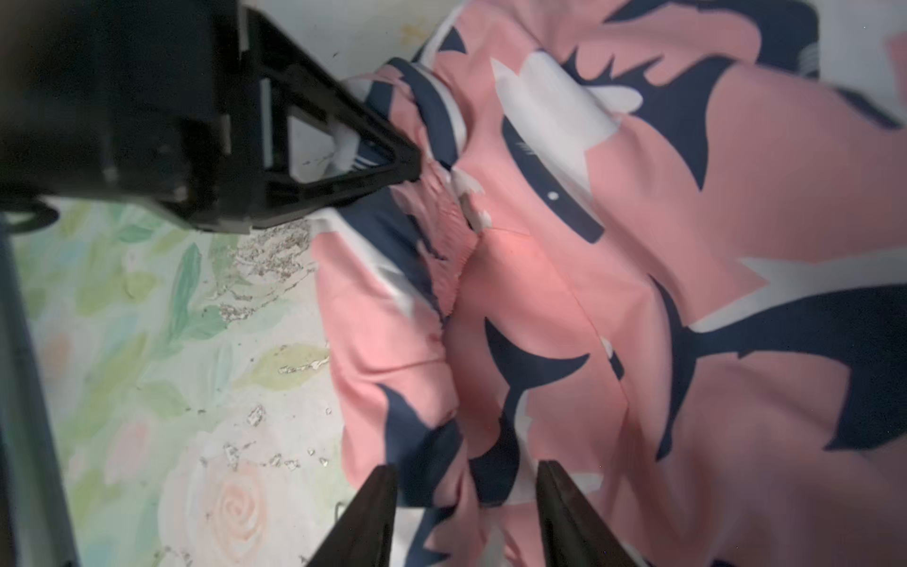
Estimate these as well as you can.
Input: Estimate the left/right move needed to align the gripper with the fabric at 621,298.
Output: 6.4 centimeters right.
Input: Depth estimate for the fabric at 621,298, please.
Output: Roughly 12.4 centimeters.
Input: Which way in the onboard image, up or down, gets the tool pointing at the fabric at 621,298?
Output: Up.
